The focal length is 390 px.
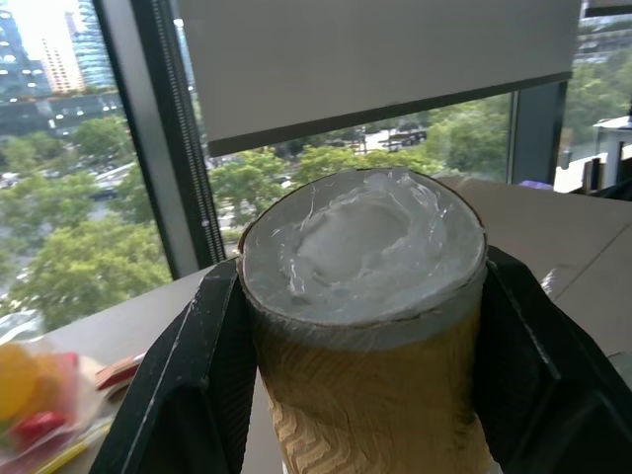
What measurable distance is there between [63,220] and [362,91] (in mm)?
760

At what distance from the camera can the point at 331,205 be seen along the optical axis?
9.2cm

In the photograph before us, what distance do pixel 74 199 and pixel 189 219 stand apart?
14.00 inches

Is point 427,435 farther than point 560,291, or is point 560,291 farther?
point 560,291

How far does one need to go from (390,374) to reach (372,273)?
0.060 feet

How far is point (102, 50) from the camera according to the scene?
2.759 feet

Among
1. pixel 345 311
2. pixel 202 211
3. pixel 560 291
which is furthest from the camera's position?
pixel 202 211

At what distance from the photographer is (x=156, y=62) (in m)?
0.675

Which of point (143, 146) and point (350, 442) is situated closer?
point (350, 442)

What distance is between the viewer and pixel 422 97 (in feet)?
3.066

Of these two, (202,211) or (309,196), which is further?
(202,211)

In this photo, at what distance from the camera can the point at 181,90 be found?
0.718 m

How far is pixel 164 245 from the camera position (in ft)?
3.112

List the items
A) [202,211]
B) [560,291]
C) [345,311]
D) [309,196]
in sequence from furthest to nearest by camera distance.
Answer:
[202,211] > [560,291] > [309,196] > [345,311]

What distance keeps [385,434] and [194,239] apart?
0.774m

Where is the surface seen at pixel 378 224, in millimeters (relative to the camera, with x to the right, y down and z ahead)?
(13, -3, 83)

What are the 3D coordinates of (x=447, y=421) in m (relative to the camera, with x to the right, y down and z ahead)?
(0.025, 0.035, 0.074)

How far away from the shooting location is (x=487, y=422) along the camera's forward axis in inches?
2.82

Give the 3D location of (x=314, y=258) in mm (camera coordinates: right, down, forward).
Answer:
(-1, 4, 80)

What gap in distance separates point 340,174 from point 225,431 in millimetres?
64

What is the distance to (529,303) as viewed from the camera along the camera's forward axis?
0.066 m

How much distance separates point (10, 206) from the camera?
2.850ft

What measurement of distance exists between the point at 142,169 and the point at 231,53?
1.184ft
